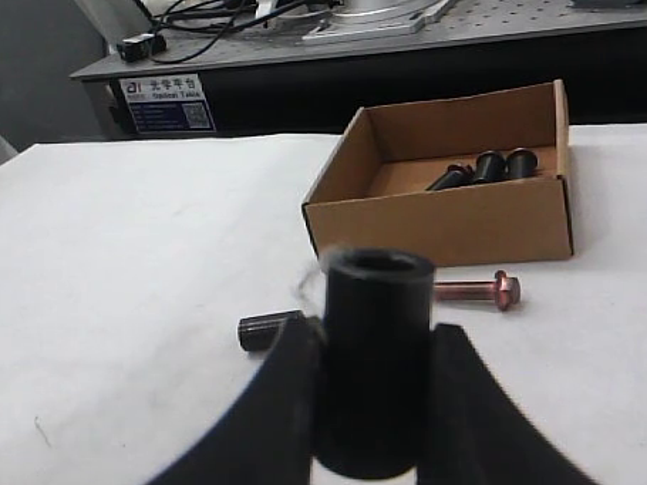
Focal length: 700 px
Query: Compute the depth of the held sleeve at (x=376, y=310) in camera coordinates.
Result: 107mm.
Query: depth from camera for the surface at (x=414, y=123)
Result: 498mm.
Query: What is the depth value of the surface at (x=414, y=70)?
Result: 597mm.
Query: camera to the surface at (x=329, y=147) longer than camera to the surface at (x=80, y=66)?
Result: No.
